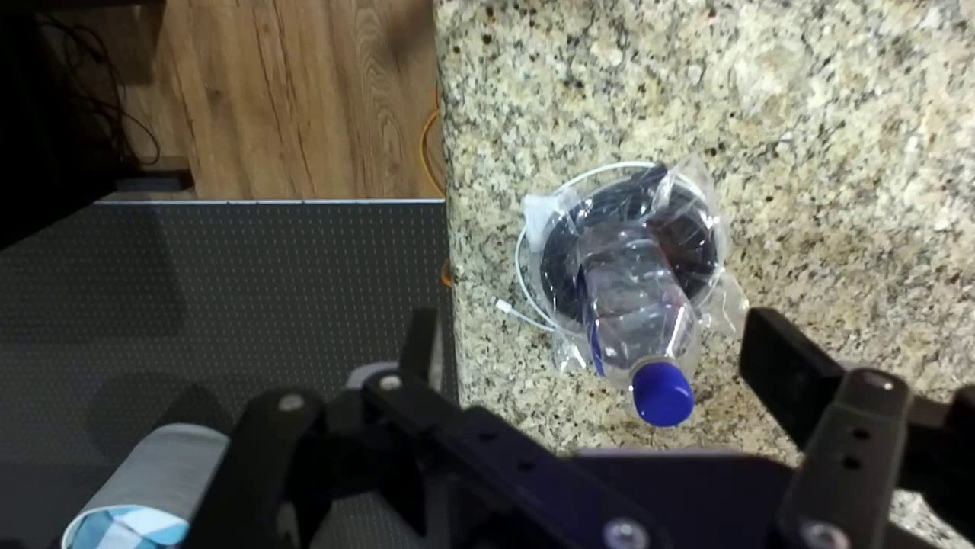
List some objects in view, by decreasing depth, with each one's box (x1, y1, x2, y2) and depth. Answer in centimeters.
1. black cable: [38, 14, 161, 166]; 123.0 cm
2. black cable: [539, 165, 718, 322]; 40.7 cm
3. clear plastic bag: [519, 159, 748, 370]; 40.2 cm
4. clear plastic bottle: [576, 222, 699, 426]; 32.6 cm

